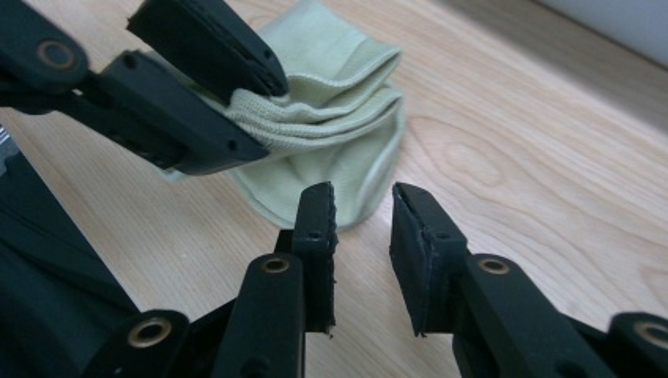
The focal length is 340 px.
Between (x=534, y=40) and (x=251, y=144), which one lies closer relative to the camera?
(x=251, y=144)

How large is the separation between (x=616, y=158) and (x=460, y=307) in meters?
0.109

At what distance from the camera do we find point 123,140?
0.085 metres

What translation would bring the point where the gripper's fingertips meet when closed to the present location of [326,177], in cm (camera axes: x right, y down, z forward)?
(-1.1, -1.0, 0.1)

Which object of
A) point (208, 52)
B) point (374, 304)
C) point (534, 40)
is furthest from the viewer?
point (534, 40)

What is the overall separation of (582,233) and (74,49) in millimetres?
155

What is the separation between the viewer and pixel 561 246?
4.75 inches

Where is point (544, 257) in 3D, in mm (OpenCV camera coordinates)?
(75, 24, 120)

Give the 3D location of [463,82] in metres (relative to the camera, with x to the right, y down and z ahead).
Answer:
(0.056, -0.046, 0.147)

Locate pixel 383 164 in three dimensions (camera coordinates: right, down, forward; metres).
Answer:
(0.017, -0.008, 0.115)

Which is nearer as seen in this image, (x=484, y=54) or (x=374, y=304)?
(x=374, y=304)

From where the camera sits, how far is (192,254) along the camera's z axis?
13.9cm

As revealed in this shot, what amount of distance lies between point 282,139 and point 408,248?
0.052 meters

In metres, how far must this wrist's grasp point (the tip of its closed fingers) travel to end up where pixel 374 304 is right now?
0.037

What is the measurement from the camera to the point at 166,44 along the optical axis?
9.5 cm

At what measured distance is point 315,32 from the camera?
5.31 inches

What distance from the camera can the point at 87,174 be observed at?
0.525 ft

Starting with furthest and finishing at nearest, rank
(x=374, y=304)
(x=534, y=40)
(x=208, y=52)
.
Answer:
(x=534, y=40) → (x=374, y=304) → (x=208, y=52)

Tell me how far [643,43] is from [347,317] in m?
0.154

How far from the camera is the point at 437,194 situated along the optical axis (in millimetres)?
133

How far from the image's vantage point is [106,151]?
162 mm

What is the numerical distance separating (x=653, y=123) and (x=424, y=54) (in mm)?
91

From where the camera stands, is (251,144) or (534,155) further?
(534,155)

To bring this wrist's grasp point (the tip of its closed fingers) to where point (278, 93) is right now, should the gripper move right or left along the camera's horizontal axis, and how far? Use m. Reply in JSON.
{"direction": "left", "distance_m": 0.026}

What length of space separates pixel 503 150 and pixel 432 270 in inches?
3.59

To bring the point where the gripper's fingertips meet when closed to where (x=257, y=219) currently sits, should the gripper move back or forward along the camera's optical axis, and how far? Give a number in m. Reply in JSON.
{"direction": "forward", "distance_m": 0.028}

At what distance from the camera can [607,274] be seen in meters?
0.116
